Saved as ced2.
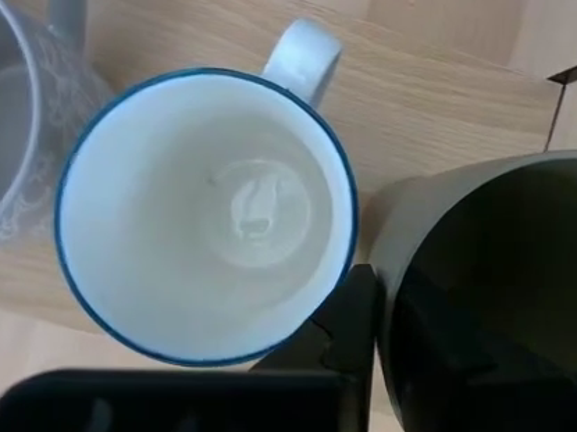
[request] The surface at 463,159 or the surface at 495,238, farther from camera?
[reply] the surface at 463,159
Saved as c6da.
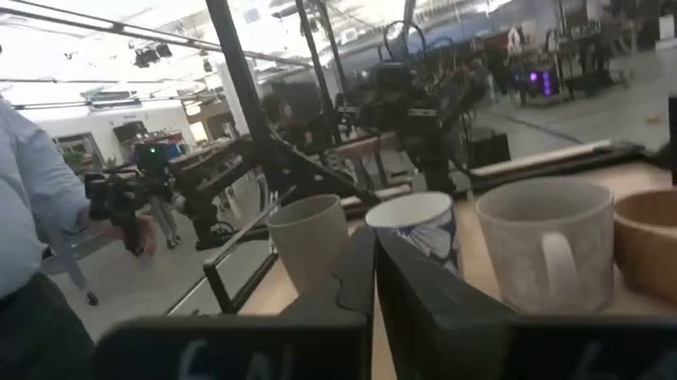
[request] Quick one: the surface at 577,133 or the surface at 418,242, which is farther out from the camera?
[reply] the surface at 577,133
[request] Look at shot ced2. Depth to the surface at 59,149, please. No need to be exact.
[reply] 6 inches
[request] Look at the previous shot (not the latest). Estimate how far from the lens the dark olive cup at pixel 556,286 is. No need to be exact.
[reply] 6 inches
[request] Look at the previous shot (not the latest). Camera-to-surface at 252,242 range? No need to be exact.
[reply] 9 inches
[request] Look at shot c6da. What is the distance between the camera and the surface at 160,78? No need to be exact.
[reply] 178 inches
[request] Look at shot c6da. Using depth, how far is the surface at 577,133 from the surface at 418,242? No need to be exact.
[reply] 162 inches
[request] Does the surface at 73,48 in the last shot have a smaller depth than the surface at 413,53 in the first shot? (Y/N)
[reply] N
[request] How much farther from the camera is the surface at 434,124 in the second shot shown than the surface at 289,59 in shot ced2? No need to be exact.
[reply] 18 inches
